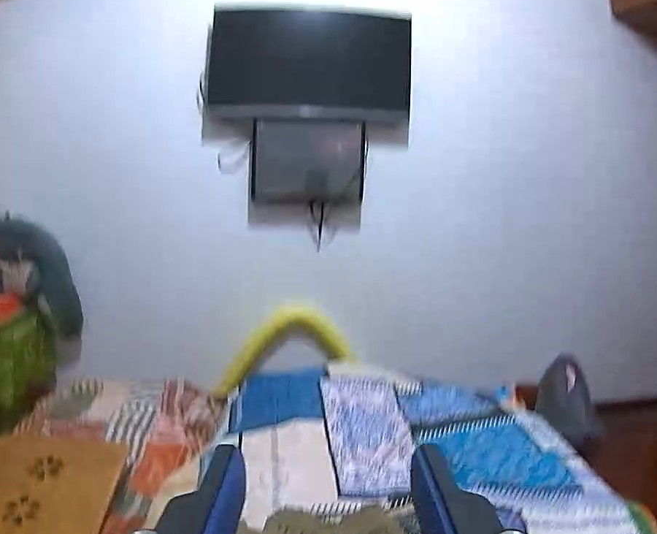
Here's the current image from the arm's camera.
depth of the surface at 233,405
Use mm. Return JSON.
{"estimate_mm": 958}
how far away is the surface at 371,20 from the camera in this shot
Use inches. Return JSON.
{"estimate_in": 58.8}
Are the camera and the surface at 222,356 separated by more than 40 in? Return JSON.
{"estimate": true}
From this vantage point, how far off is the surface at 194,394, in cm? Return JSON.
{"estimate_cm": 107.4}
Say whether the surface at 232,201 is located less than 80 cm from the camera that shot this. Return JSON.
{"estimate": false}
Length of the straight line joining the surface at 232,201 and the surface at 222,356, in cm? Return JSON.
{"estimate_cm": 60.0}
